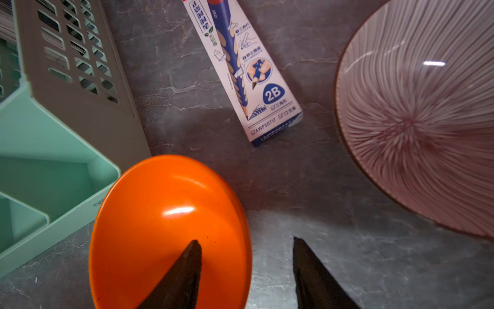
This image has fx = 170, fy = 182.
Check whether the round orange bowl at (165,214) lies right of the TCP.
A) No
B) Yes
A
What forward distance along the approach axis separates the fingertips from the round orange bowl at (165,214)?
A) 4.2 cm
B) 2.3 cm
A
